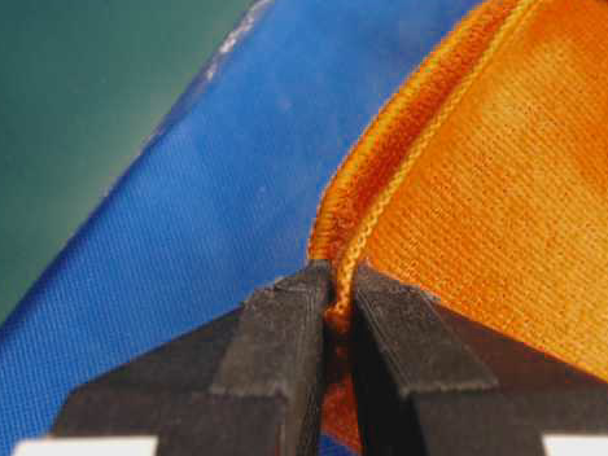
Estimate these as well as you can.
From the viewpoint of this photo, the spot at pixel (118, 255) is 9.1 inches away.
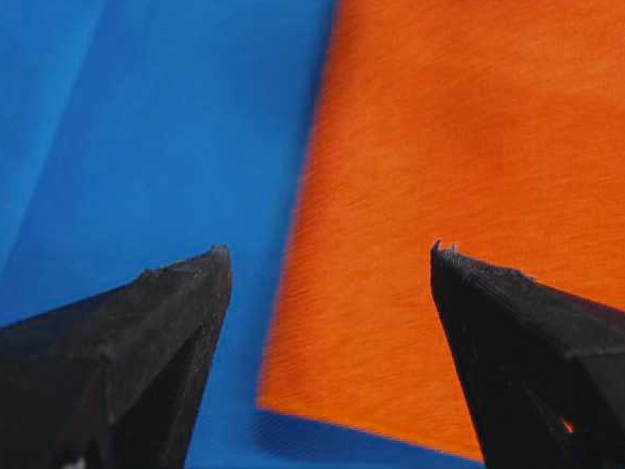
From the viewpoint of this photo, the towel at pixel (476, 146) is 10.5 inches away.
